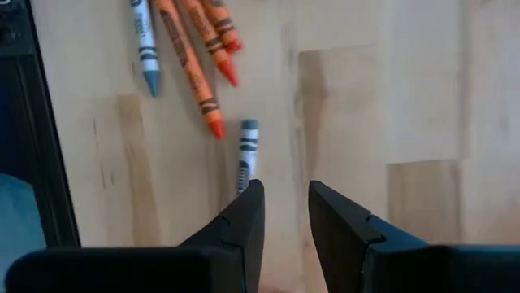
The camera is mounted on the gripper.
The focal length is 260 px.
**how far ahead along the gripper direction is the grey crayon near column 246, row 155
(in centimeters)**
3.6 cm

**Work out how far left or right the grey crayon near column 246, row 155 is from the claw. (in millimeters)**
21 mm to the left

